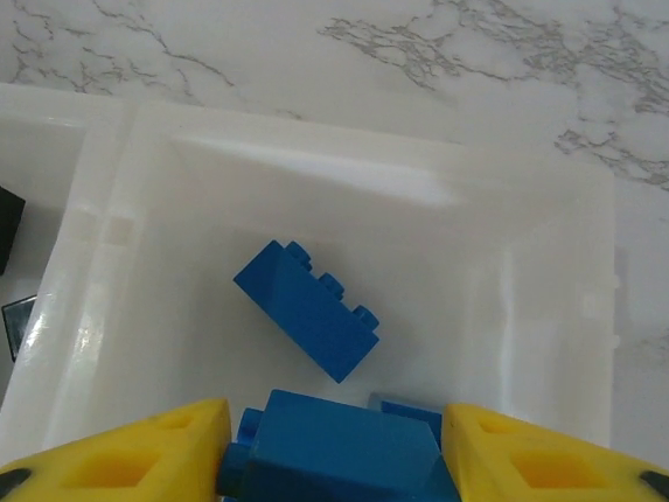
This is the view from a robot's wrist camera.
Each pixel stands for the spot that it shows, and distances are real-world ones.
Give me the direct distance from the spot at pixel (8,306) to the spot at pixel (631,266). Tell me briefly.
Answer: Roughly 23.1 centimeters.
Give me the direct distance from the spot at pixel (85,255) to the spot at pixel (14,89). Tell me briefly.
Answer: Roughly 5.3 centimeters.
Give me the direct distance from the spot at pixel (141,267) to the spot at pixel (577,229). Tell me briefly.
Answer: Roughly 10.4 centimeters.
Would you say the spot at pixel (14,89) or the spot at pixel (8,306) is farther from the camera? Answer in a sentence.
Answer: I'd go with the spot at pixel (8,306).
Estimate the camera's range to the spot at pixel (577,229). Tell me briefly.
Answer: Estimated at 10.9 centimeters.
Depth comparison between the spot at pixel (631,266) and the spot at pixel (141,267): which is farther? Tell me briefly.
Answer: The spot at pixel (631,266), by depth.
Estimate depth: the spot at pixel (450,260). Answer in a sentence.
Answer: It's about 17.8 centimeters away.
How far is the spot at pixel (85,255) from me, looking through this camera? Answer in a sentence.
Answer: That's 10.6 centimeters.
